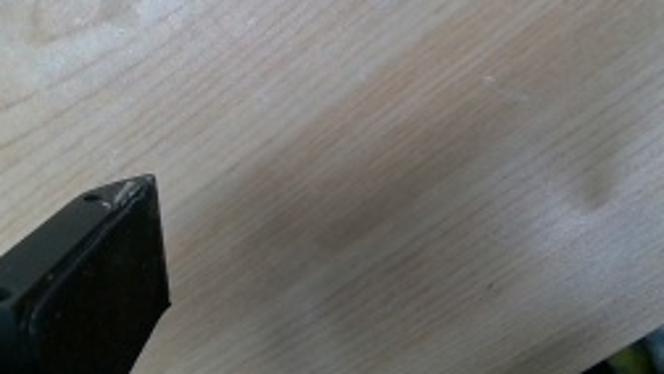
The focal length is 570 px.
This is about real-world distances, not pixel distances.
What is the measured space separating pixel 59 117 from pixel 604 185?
11.3 centimetres

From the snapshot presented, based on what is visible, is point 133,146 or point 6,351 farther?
point 133,146

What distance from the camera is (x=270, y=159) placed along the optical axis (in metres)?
0.120

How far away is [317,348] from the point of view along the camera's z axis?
132 millimetres

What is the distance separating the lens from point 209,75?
0.115 m

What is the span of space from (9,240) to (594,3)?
13.3cm

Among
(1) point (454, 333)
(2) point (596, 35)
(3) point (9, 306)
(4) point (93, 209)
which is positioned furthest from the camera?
(1) point (454, 333)

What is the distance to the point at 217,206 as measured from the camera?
124 mm

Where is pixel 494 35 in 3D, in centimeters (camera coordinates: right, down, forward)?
(3.1, -2.9, 10.7)

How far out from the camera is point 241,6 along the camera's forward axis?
0.111m

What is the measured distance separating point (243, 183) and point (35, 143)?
45mm

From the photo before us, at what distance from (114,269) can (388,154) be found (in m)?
0.057

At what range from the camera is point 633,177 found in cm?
11.2

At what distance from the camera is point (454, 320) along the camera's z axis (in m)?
0.126

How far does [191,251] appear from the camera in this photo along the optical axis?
128 mm

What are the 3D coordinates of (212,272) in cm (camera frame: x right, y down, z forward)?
(-2.7, 1.9, 12.9)

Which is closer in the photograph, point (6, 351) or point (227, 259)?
point (6, 351)

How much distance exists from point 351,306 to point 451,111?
48 millimetres

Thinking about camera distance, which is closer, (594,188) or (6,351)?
(6,351)

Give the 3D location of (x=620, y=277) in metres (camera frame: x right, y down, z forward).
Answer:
(0.061, 0.019, 0.118)

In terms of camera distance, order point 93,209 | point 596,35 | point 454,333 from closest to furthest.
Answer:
1. point 93,209
2. point 596,35
3. point 454,333

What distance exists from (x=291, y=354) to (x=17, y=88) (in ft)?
0.270

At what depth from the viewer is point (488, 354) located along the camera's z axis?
5.01 inches
